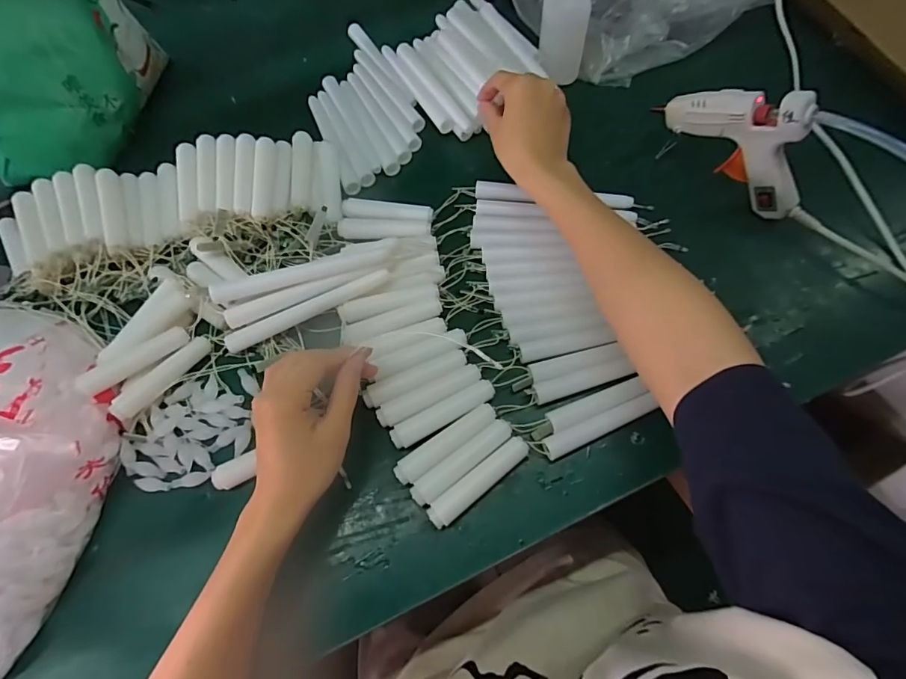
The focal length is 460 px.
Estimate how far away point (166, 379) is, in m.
0.394
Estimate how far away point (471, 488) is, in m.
0.341
